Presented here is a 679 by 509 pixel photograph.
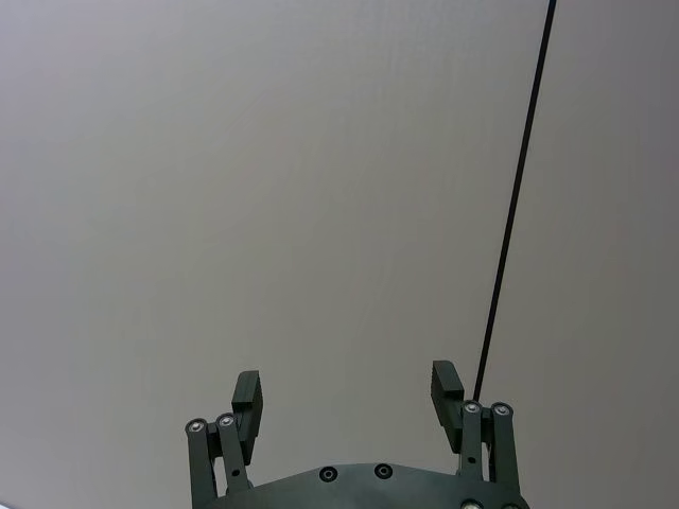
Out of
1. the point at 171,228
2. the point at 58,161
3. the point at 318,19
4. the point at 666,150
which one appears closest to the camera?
the point at 666,150

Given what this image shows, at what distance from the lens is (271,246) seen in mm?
333

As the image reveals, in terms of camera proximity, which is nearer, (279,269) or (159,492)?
(279,269)

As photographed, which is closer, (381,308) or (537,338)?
(537,338)

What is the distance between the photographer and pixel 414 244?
11.68 inches

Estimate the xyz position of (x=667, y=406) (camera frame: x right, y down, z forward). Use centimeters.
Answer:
(20.4, 9.3, 25.4)

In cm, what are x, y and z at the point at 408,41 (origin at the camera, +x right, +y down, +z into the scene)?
(5.0, -14.9, 28.9)

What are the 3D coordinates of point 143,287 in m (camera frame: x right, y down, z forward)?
(-0.174, 0.030, 0.376)

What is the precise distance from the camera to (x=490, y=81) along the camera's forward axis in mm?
275

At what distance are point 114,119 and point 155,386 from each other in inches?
9.68

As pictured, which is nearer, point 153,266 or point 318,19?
point 318,19

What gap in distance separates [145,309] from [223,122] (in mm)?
181

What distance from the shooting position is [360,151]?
0.305m

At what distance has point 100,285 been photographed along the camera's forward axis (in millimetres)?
392

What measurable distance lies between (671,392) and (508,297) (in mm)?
108

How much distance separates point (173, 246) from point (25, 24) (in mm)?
267

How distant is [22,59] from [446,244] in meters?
0.436

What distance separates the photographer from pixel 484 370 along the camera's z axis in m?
0.288

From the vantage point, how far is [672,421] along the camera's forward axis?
255mm

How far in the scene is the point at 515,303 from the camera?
278 mm

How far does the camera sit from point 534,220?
27.2cm

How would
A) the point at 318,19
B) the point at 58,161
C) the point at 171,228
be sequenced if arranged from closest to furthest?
the point at 318,19, the point at 171,228, the point at 58,161

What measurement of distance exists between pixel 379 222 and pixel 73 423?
1.210 ft
